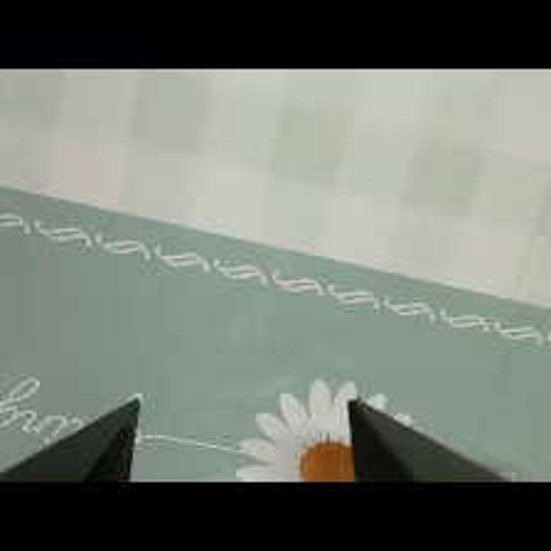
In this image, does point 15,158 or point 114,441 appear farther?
point 15,158

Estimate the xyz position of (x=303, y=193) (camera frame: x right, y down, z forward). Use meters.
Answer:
(0.038, -0.067, 0.330)

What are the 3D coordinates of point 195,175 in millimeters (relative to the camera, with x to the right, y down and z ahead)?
(-25, -76, 326)

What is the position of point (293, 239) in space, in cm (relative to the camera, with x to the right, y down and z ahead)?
(3.3, -4.0, 33.7)

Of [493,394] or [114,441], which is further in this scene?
[493,394]

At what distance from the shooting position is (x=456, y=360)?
358mm

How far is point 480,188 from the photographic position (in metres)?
0.331

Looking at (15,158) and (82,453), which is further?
(15,158)

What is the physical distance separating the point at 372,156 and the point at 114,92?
150 millimetres

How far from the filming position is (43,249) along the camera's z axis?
0.334 metres

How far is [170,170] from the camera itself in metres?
0.325

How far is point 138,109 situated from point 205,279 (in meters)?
0.103

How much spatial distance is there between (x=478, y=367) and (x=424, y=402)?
40 mm

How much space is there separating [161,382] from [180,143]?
0.479ft

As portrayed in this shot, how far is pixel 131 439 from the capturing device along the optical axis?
184 mm

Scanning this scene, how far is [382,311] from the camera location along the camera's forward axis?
34.9 cm

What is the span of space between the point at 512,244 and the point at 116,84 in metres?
0.249

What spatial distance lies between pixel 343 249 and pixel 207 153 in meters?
0.098

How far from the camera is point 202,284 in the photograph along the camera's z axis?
0.342 metres

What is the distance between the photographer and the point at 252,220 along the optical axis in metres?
0.333

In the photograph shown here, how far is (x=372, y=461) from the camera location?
6.80 inches
